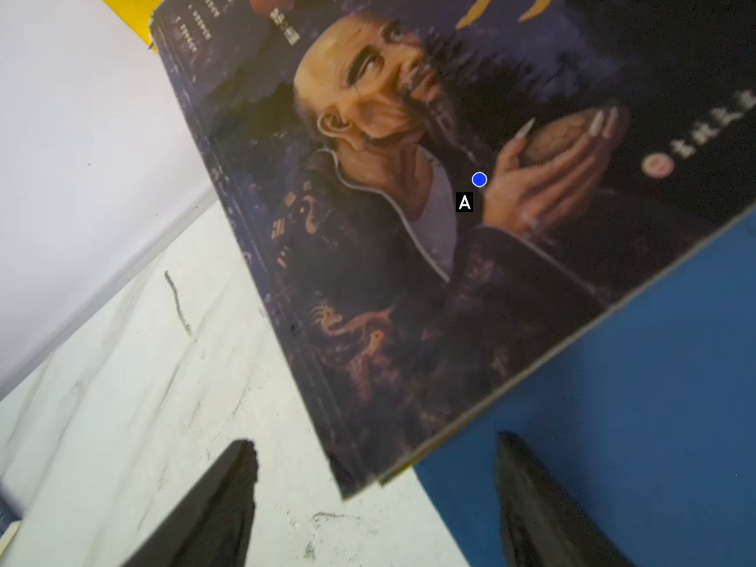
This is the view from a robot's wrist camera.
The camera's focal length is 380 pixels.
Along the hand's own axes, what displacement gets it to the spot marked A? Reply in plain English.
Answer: Should be 2.7 centimetres to the right, 5.9 centimetres up and 2.5 centimetres forward.
